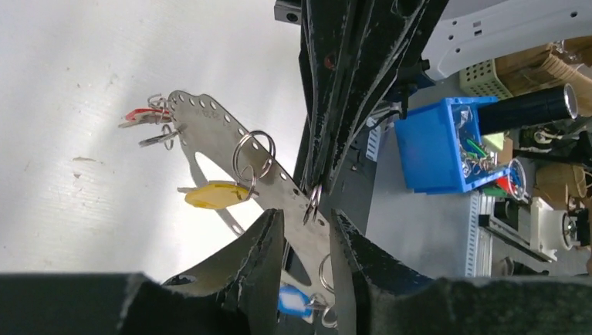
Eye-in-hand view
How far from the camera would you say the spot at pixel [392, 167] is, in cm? The camera sees the spot at pixel [392, 167] at a depth of 59.6cm.
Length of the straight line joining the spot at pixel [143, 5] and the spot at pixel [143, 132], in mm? distance from the spot at pixel [143, 5] to the spot at pixel [143, 132] is roughly 141mm
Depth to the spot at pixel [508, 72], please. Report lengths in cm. Seen from the camera, the spot at pixel [508, 72] lies at a depth of 68.9cm.
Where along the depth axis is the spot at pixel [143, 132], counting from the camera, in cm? The spot at pixel [143, 132] appears at a camera distance of 35.4cm.
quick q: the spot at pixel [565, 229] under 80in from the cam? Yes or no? Yes
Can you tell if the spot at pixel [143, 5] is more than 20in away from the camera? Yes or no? No
